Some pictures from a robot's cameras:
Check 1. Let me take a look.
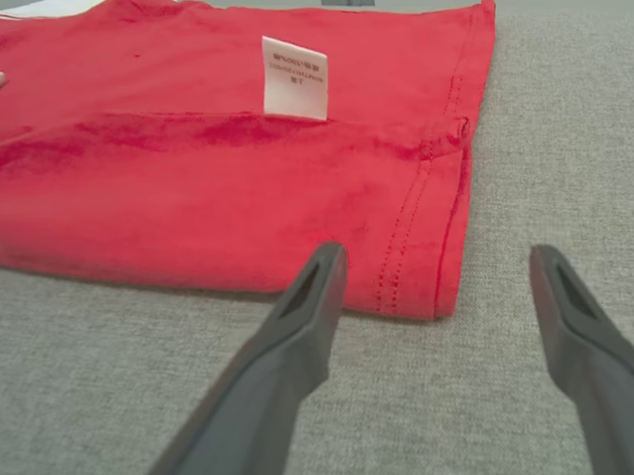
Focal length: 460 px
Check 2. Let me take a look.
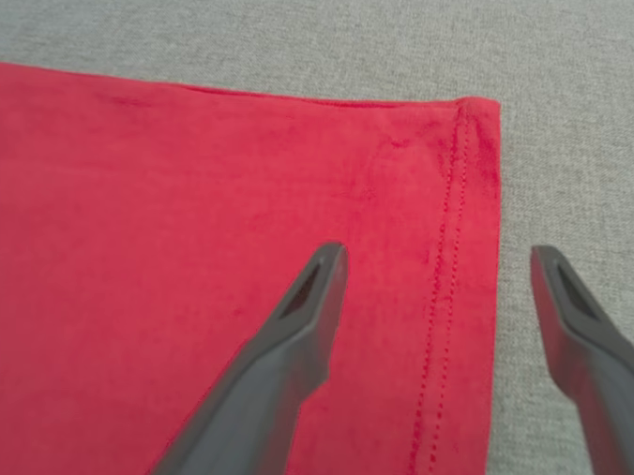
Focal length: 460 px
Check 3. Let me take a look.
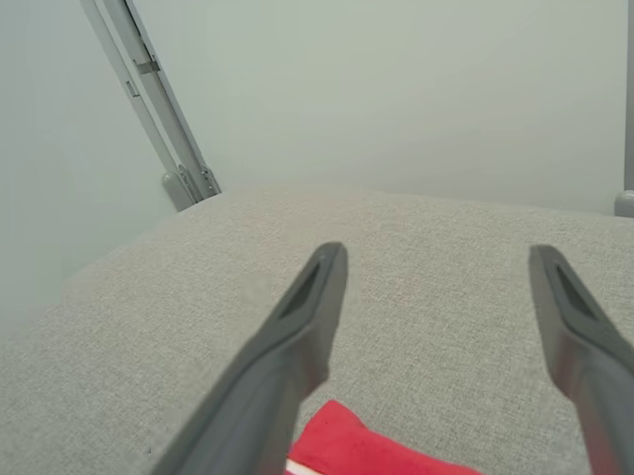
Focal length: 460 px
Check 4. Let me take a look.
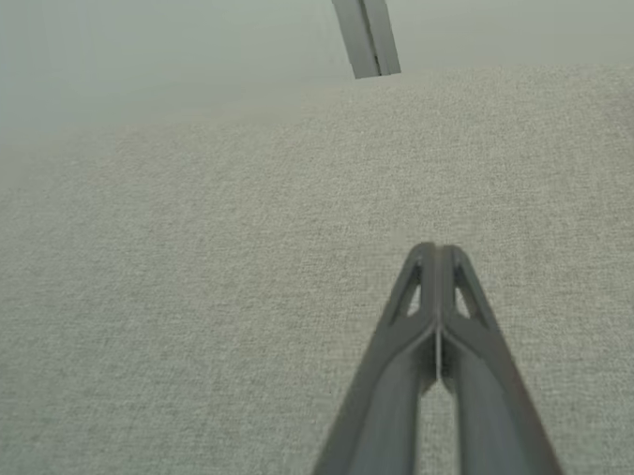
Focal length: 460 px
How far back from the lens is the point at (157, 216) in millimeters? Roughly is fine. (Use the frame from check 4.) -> About 322 millimeters.
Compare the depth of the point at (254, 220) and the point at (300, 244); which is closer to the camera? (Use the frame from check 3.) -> The point at (300, 244).
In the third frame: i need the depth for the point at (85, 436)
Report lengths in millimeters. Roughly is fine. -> About 329 millimeters.
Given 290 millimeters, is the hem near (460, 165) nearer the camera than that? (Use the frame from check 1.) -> Yes.
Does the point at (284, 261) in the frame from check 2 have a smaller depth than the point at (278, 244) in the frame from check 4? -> Yes.
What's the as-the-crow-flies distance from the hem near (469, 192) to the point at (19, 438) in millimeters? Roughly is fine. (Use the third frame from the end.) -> About 133 millimeters.
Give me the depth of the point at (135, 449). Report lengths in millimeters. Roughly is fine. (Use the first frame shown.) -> About 147 millimeters.
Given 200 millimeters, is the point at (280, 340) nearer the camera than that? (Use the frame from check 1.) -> Yes.
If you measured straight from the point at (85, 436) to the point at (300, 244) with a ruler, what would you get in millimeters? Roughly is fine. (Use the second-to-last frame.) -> About 208 millimeters.
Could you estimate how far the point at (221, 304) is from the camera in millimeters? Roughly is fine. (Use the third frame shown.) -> About 399 millimeters.
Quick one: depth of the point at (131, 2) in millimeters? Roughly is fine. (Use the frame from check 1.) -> About 354 millimeters.
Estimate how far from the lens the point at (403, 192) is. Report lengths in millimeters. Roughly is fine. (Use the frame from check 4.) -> About 255 millimeters.
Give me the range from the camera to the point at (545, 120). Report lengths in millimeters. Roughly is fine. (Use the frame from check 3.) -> About 604 millimeters.
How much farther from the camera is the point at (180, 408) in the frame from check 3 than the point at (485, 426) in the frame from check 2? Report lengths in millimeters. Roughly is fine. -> 206 millimeters.
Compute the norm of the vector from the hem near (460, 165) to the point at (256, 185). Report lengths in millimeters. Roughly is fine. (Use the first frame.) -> About 81 millimeters.
